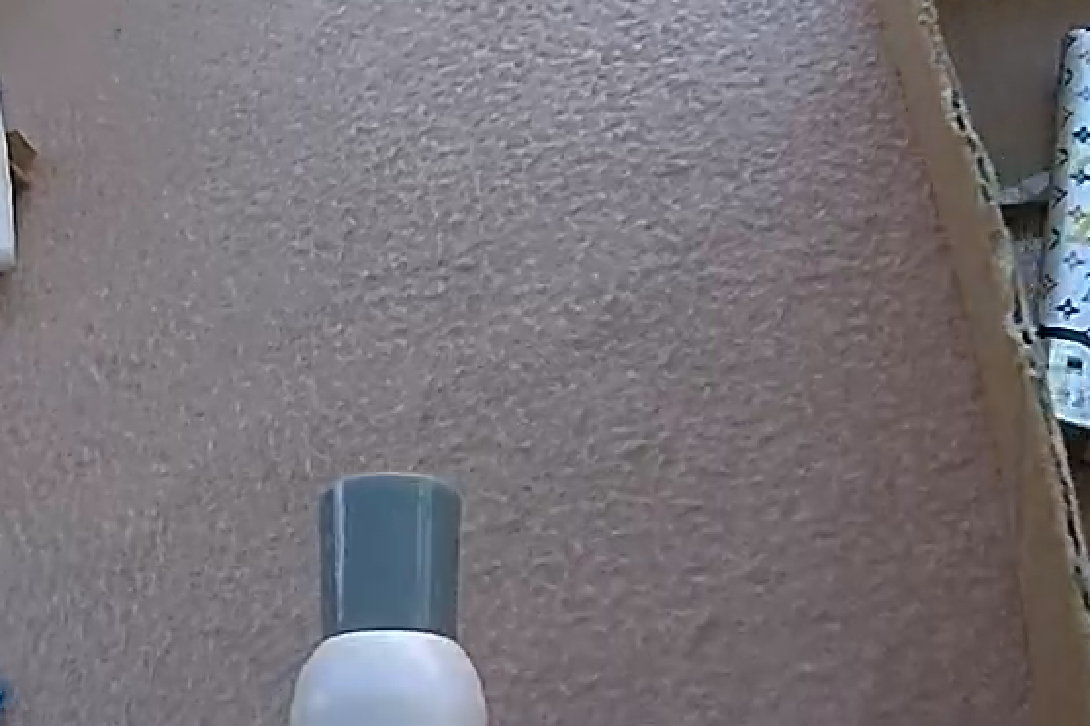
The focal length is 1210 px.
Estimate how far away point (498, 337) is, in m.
0.22
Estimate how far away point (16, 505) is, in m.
0.25
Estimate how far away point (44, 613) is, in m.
0.24
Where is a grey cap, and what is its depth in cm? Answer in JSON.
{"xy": [392, 529], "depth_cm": 12.7}
